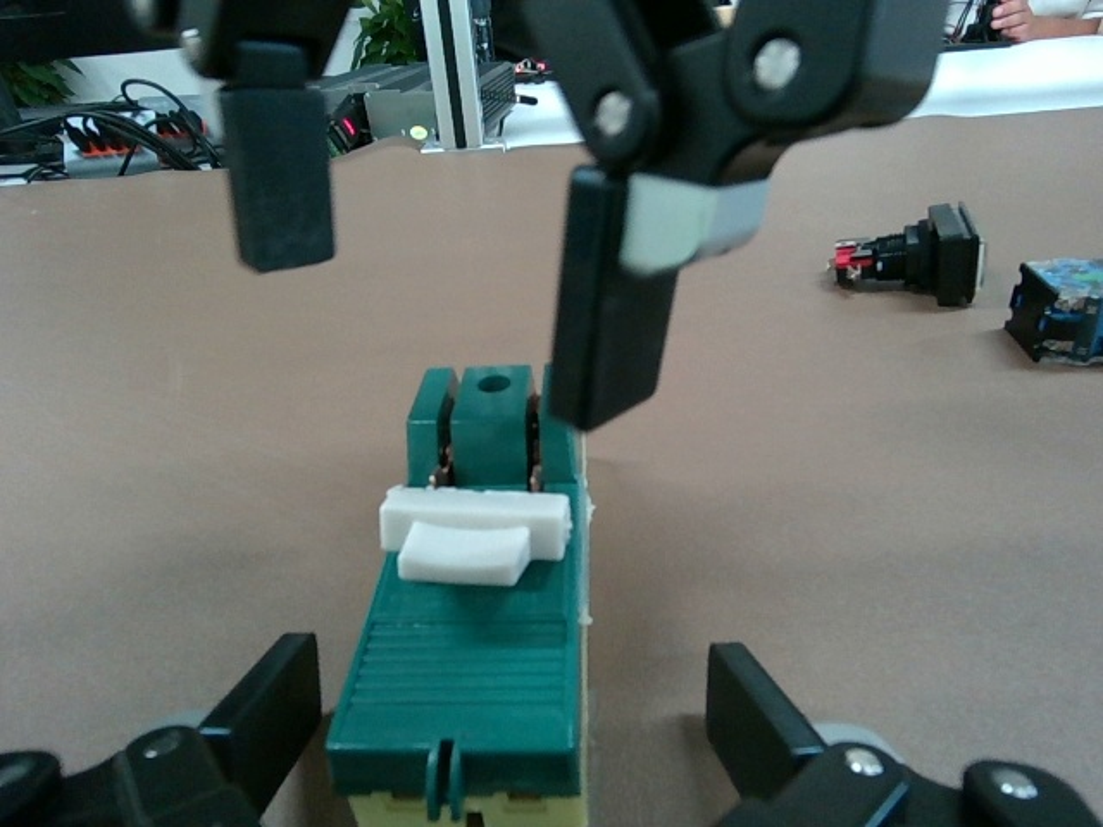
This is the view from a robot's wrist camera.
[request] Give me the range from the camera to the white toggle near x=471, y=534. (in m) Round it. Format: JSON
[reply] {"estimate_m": 0.13}
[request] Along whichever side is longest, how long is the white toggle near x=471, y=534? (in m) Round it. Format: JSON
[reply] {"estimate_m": 0.04}
